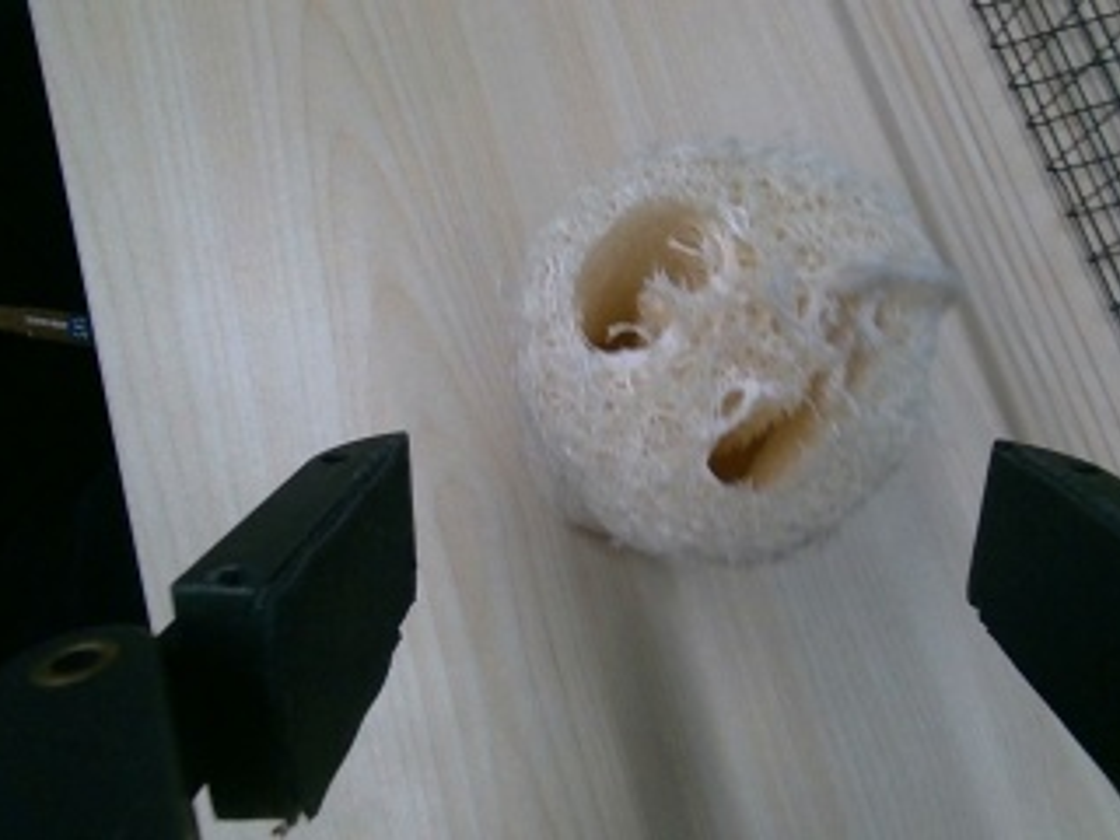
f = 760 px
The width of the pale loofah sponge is 59 mm.
